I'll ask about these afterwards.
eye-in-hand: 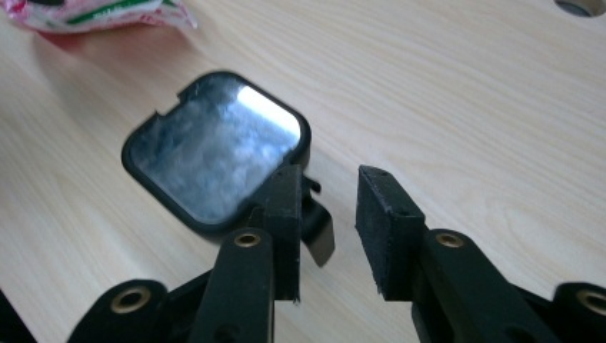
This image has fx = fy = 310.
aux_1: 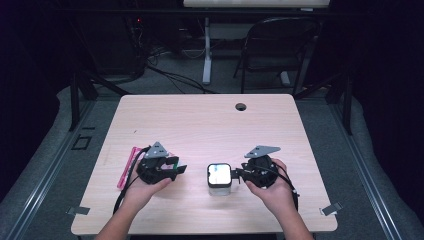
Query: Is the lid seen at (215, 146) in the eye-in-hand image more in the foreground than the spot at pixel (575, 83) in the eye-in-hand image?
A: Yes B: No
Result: A
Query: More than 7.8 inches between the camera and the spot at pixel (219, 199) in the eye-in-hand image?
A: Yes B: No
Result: B
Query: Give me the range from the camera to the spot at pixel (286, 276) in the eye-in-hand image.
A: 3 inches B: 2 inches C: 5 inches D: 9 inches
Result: A
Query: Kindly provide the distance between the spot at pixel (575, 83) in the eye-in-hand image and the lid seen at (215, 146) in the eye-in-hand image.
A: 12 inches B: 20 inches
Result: A
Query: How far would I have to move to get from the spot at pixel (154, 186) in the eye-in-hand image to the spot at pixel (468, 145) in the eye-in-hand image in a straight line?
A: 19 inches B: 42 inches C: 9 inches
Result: C
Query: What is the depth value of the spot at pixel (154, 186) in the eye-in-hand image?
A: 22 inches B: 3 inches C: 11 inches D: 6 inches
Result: D
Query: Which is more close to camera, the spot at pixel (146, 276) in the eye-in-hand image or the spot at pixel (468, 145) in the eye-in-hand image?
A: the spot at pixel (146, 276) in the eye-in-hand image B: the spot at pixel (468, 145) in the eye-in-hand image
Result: A
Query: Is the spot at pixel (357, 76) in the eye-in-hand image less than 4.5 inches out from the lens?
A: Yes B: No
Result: B
